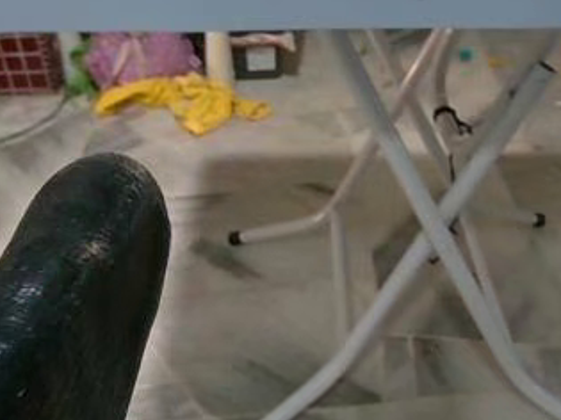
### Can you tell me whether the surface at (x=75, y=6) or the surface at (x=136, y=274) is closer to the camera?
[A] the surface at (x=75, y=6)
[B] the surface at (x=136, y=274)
[B]

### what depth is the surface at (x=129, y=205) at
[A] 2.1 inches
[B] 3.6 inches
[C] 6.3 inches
[B]

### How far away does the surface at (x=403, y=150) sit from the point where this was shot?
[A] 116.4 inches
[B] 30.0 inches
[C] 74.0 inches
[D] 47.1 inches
[B]

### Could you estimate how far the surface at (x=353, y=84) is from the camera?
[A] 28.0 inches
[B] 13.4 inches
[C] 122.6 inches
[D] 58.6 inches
[A]

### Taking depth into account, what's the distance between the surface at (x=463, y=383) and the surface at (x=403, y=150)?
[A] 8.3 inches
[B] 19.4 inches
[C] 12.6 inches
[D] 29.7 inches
[B]

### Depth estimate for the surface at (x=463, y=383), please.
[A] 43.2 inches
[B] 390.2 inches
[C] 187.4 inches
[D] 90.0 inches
[A]

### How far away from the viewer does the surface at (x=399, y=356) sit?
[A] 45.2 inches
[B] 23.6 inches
[A]

